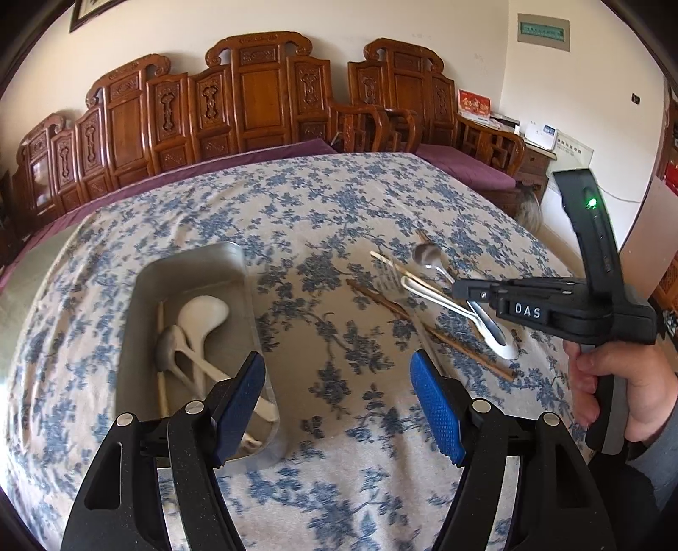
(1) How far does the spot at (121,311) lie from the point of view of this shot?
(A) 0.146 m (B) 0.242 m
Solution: B
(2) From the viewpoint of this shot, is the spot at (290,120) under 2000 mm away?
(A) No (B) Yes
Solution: B
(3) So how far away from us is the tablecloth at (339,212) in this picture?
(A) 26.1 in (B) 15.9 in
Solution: B
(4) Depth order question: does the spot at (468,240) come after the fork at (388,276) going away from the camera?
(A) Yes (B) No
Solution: A
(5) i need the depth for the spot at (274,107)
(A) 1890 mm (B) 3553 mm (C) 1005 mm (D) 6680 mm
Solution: C
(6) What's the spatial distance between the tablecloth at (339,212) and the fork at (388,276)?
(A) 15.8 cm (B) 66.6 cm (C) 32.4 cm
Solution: A
